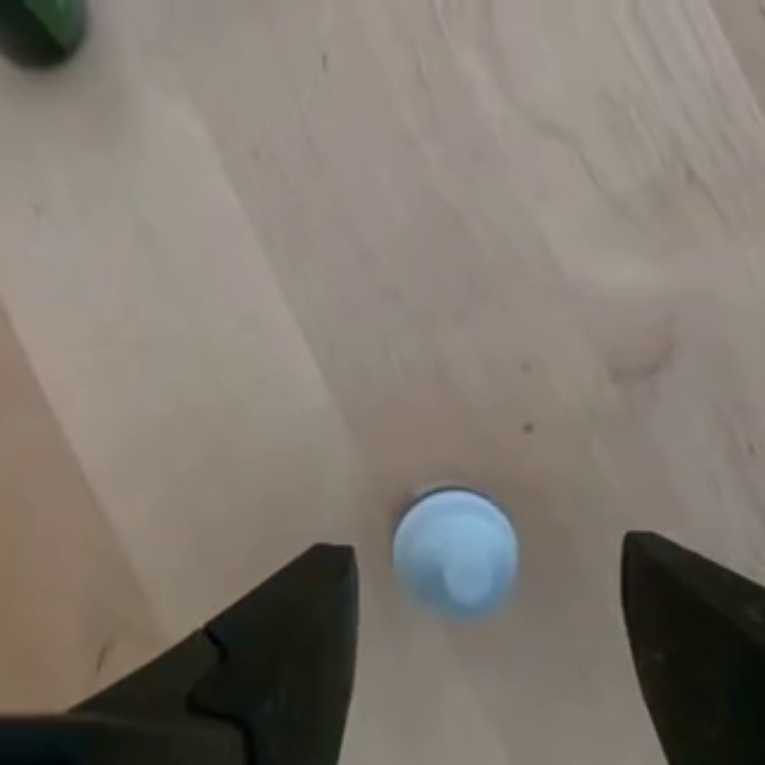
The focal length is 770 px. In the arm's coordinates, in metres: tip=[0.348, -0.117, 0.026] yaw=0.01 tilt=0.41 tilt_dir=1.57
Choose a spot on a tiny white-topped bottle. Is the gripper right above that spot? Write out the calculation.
Tiny white-topped bottle: at (432, 557)
Spot straight below the gripper: (492, 561)
Gap right in the image ≈ -0.009 m
Gap up in the image ≈ 0.001 m
Image right, in the arm's axes = (cos(yaw), sin(yaw)) = (cos(0.01), sin(0.01)) = (1.000, 0.010)
Image up, in the arm's axes = (-sin(yaw), cos(yaw)) = (-0.010, 1.000)
Move = gap right · image right + gap up · image up = -0.009 · (1.000, 0.010) + 0.001 · (-0.010, 1.000) = (-0.009, 0.001) m
Target = tip + move = (0.348, -0.117) + (-0.009, 0.001) = (0.339, -0.116) m
Distance to move = √((-0.009)² + 0.001²) = 0.009 m
Lined up (within 0.02 m)? 0.009 < 0.02, so yes
